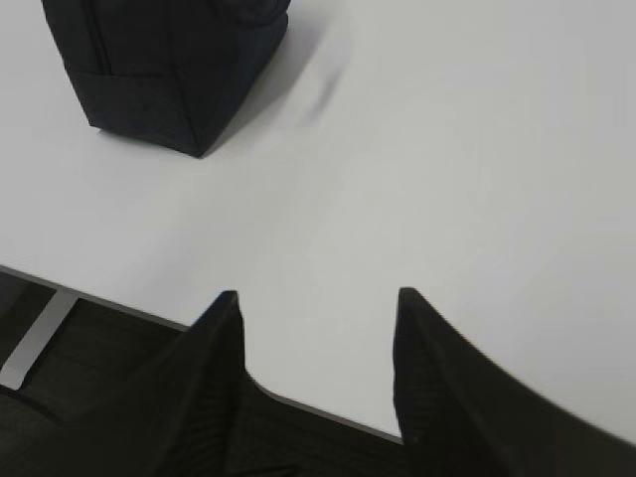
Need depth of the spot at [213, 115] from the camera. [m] Depth: 0.423 metres.
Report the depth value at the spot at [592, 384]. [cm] Depth: 31.7 centimetres.
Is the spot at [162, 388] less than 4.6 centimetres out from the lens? No
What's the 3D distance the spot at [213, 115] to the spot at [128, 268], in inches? approx 5.7 inches
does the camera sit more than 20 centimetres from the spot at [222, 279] Yes
